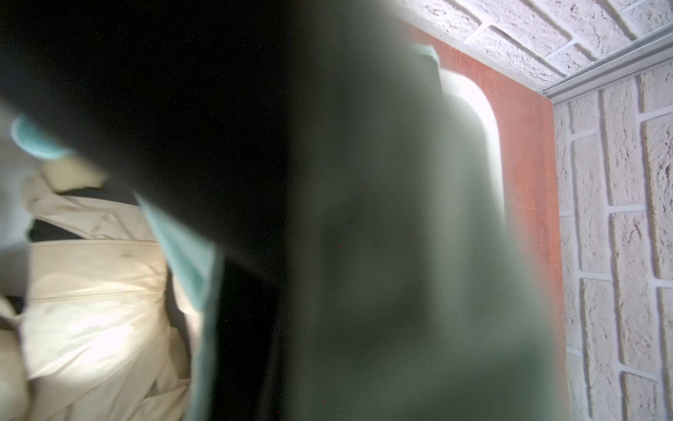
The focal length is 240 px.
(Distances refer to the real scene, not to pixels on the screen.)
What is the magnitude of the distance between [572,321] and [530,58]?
1.641ft

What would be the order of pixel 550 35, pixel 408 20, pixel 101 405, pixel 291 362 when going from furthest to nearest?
pixel 550 35 > pixel 408 20 > pixel 101 405 > pixel 291 362

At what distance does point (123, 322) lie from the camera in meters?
0.14

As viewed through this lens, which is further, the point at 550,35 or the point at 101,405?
the point at 550,35

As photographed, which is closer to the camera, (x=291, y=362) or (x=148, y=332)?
(x=291, y=362)

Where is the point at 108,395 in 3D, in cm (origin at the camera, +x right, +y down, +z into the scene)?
(-12.2, 9.2, 12.8)

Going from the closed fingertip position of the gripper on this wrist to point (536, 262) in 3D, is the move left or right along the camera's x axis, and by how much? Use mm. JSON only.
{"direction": "right", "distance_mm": 358}

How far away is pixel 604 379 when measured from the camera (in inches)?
17.42

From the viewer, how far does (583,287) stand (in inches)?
18.72

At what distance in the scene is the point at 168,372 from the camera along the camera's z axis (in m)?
0.15

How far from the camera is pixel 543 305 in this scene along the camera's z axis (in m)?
0.41

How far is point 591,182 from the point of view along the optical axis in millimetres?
470

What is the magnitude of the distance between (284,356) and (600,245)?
2.174 feet

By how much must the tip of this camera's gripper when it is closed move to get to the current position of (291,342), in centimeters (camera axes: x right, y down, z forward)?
(-0.9, -2.5, -4.5)

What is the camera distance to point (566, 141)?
50.5cm

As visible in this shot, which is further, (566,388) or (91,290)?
(566,388)

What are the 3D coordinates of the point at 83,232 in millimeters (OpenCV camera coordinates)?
(-139, 8, 132)

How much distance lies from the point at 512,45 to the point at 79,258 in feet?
2.05

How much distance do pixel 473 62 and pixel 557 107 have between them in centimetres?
30.0

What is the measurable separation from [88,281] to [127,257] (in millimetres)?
19

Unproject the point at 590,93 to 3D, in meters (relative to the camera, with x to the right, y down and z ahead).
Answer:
(0.522, -0.233, 0.475)

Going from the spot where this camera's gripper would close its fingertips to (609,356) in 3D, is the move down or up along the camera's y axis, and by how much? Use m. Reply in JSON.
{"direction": "down", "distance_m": 0.194}

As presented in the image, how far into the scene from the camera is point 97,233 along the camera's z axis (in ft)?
0.45

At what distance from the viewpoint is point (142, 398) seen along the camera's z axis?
5.40 inches

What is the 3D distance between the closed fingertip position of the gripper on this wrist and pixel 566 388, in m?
0.63

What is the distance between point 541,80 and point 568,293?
427 millimetres

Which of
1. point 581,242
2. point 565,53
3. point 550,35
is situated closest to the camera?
point 550,35
